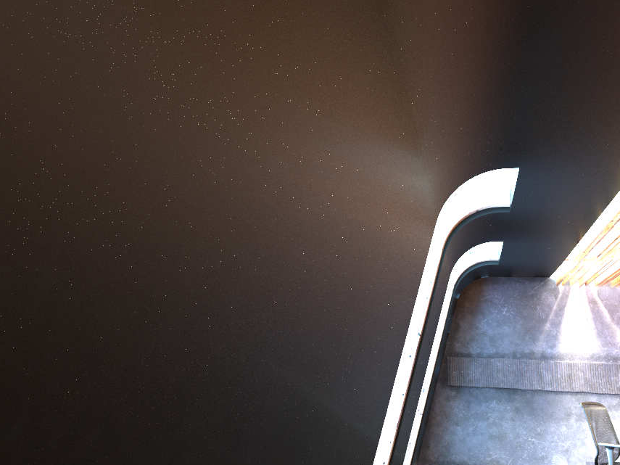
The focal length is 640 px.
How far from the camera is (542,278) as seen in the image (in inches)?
425

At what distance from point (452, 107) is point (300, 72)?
2192 millimetres

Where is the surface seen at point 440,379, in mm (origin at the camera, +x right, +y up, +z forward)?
(2158, -2390, 10886)

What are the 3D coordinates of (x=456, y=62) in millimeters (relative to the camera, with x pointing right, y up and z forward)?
(719, 832, 3032)

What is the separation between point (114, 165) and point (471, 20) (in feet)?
7.38

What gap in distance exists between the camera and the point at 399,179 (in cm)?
306

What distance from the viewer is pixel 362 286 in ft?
9.36

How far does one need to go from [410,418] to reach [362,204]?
510 cm

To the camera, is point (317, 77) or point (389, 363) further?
point (389, 363)

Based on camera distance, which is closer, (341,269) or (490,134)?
(341,269)

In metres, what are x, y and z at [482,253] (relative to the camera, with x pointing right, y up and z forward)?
(2.55, -0.30, 9.49)

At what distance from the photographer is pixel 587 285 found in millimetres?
10604

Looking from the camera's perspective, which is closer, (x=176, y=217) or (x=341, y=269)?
(x=176, y=217)

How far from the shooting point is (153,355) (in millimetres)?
1186

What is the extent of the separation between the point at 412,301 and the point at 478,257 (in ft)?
16.6

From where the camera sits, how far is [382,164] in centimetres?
262

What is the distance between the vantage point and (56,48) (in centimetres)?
74

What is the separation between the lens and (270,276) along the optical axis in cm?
167

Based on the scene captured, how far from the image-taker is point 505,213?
644cm

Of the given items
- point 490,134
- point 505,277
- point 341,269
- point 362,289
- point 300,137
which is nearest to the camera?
point 300,137

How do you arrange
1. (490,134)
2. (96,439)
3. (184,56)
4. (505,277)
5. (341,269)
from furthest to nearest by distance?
(505,277) → (490,134) → (341,269) → (96,439) → (184,56)

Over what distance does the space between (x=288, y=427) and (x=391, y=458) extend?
430cm

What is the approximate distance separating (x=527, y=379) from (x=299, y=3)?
33.6 feet
